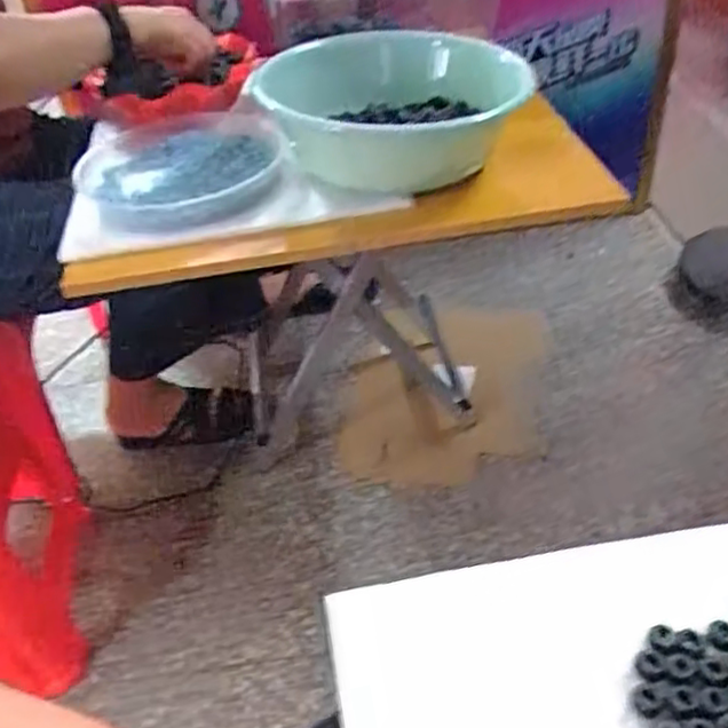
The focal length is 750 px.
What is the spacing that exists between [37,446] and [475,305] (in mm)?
983

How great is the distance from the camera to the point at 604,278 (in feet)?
5.375

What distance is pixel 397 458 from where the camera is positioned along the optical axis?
4.257 feet

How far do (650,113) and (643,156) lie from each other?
0.100 meters

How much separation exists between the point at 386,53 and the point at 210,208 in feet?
1.227

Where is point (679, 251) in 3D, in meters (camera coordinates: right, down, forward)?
(0.695, -0.248, 1.643)

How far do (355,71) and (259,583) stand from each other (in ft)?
2.425

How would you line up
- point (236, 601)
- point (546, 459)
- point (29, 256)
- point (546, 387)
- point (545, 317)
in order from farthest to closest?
point (545, 317)
point (546, 387)
point (546, 459)
point (236, 601)
point (29, 256)

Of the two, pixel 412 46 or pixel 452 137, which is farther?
pixel 412 46

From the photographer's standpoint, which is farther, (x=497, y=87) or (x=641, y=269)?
(x=641, y=269)

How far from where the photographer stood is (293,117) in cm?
86.1

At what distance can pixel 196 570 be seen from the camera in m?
1.108

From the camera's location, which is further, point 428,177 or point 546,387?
point 546,387

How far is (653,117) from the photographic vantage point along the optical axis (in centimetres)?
182.0

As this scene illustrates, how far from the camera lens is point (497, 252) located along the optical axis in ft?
5.413

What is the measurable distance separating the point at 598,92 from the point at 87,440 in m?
1.360

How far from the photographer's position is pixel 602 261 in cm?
166.8

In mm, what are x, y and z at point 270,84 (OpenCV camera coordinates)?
(-131, -393, 1048)

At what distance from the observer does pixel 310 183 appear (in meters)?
0.902

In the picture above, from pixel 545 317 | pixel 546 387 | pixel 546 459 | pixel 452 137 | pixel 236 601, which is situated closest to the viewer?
pixel 452 137

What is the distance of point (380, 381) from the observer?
1427mm

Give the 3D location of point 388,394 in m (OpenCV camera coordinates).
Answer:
(0.046, 0.057, 1.398)

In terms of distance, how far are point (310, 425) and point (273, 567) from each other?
0.285 metres
